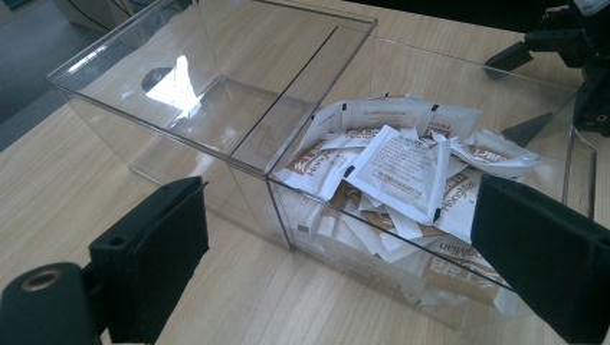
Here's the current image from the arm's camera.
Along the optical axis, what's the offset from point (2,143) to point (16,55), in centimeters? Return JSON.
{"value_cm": 33.6}

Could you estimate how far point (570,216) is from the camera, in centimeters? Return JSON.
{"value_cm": 6.8}

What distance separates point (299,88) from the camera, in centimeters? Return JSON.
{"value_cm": 20.1}

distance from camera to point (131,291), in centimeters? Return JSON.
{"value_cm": 6.1}

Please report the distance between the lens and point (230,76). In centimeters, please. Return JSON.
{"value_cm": 37.4}

